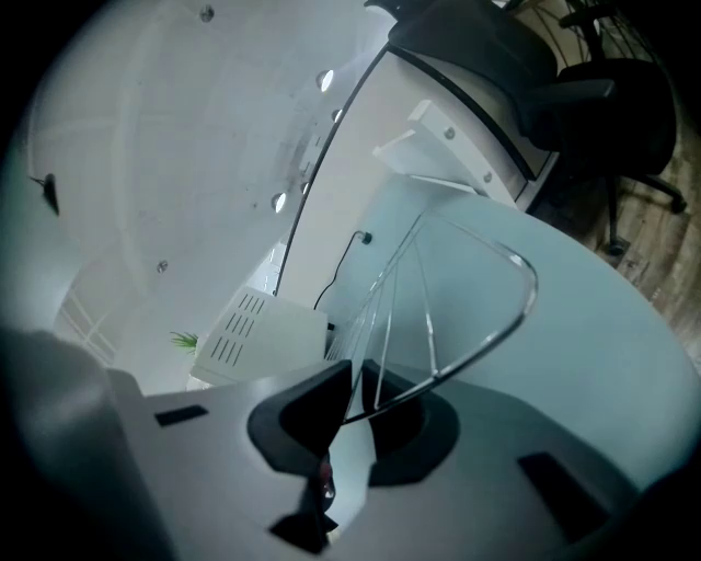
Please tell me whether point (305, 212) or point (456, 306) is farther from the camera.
point (305, 212)

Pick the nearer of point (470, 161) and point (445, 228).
point (470, 161)

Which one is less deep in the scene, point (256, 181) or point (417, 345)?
point (417, 345)

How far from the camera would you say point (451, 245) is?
around 166 mm

